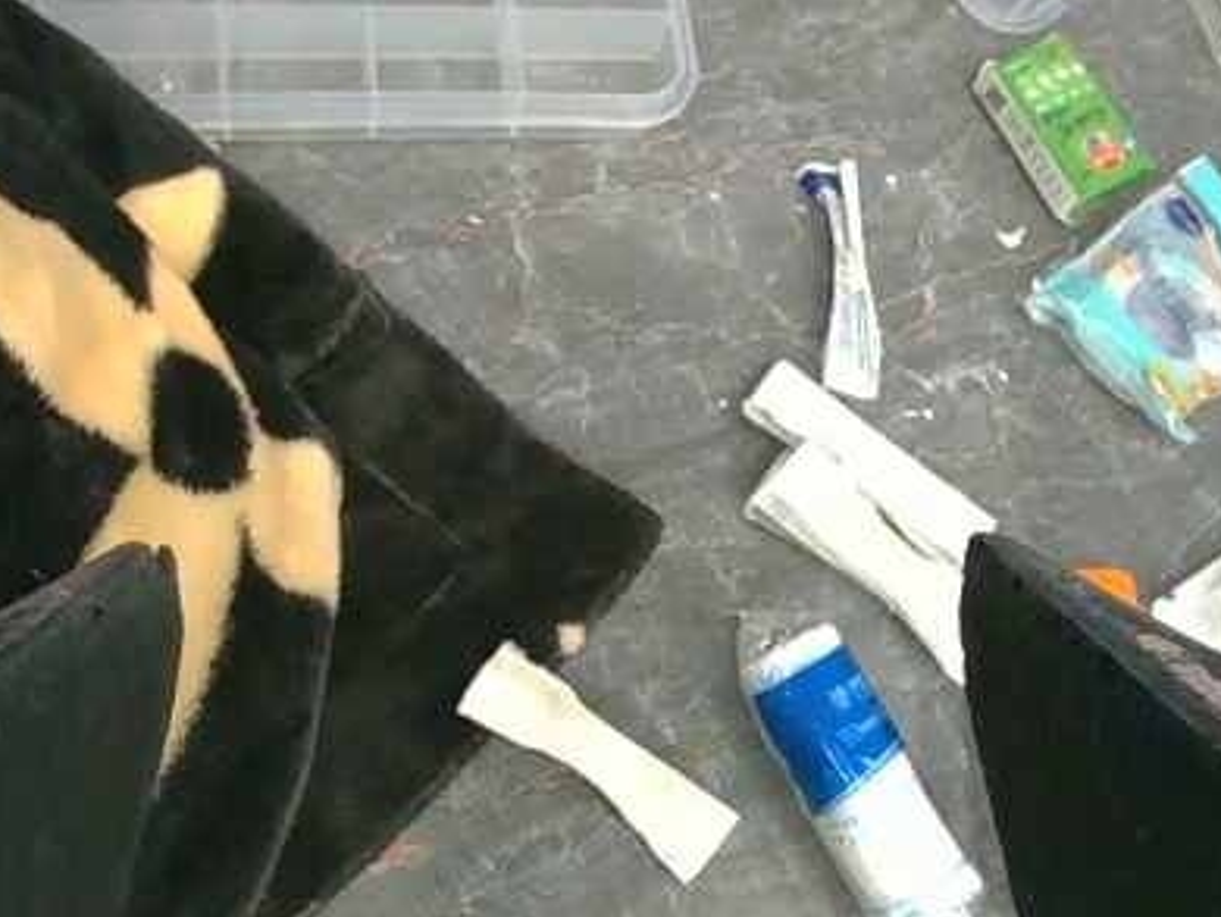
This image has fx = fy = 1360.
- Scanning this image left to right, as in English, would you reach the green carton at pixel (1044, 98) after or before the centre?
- after
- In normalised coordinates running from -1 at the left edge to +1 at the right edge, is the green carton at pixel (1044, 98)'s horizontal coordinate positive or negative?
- positive
